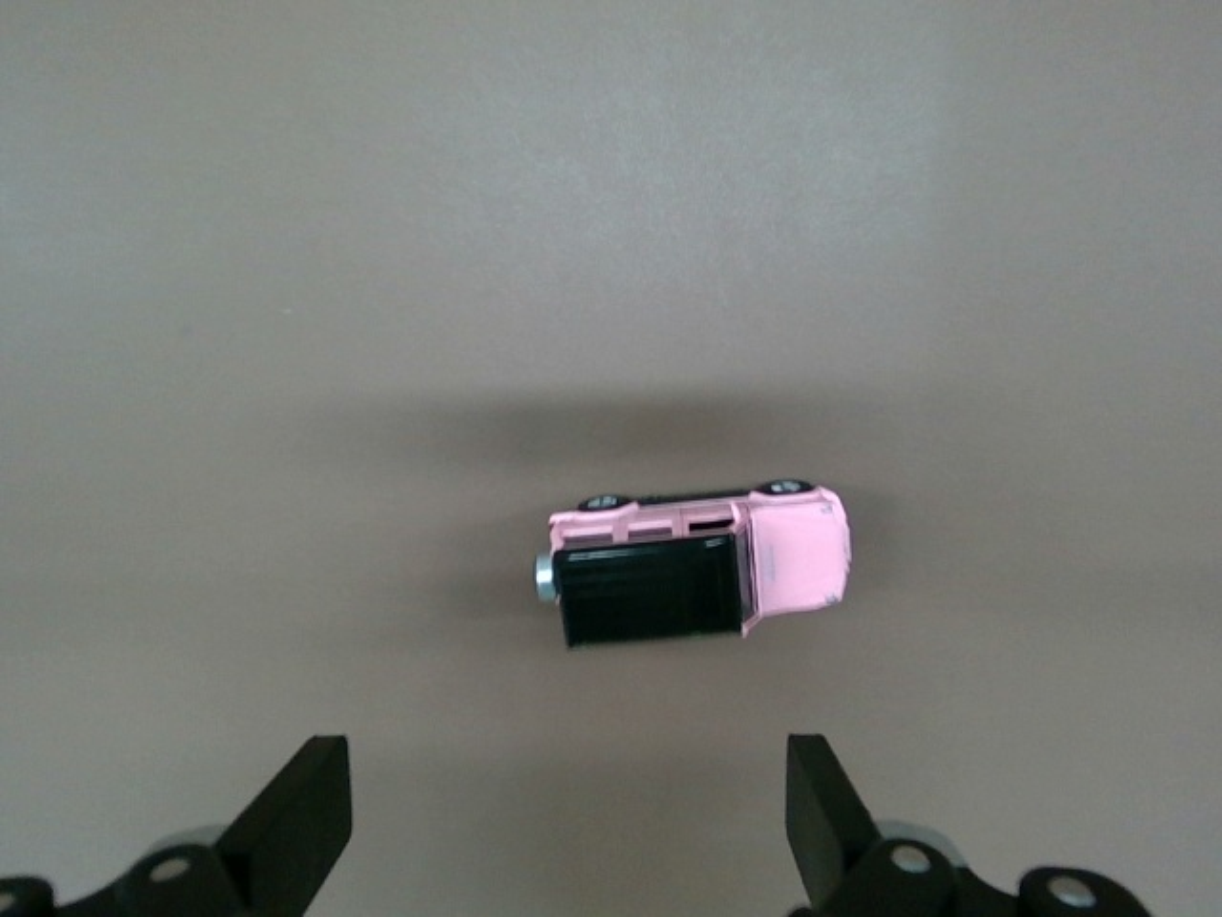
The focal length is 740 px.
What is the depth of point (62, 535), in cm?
34.8
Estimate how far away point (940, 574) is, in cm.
33.7
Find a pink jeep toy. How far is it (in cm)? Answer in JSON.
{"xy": [642, 568], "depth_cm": 29.1}
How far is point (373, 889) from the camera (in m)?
0.392
